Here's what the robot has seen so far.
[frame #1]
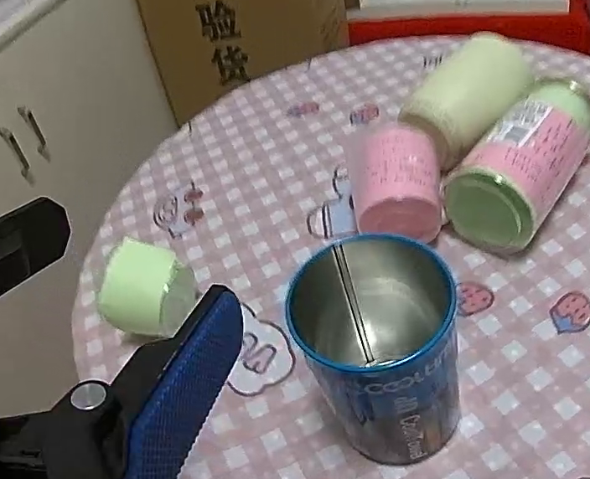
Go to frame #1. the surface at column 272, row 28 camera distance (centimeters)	111
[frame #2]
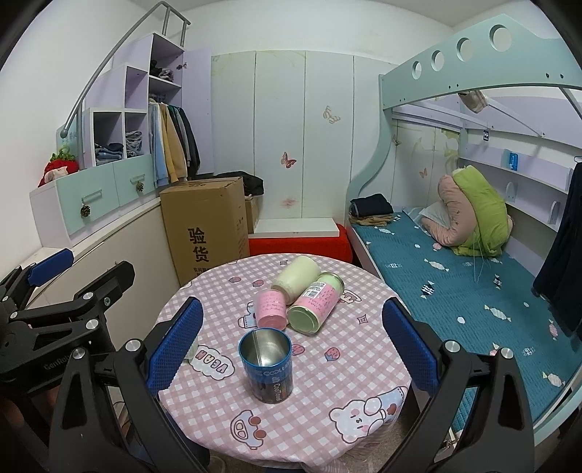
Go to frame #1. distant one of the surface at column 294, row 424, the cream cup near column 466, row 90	cream cup near column 466, row 90
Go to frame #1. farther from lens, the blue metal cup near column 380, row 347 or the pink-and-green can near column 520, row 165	pink-and-green can
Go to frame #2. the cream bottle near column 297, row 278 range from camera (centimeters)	47
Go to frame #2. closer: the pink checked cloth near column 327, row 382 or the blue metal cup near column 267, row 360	blue metal cup
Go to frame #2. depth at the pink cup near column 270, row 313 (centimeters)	39
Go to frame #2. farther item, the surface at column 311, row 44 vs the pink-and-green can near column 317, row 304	surface at column 311, row 44
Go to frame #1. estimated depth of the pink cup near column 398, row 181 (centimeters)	32
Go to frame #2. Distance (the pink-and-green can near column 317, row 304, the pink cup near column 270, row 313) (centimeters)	9
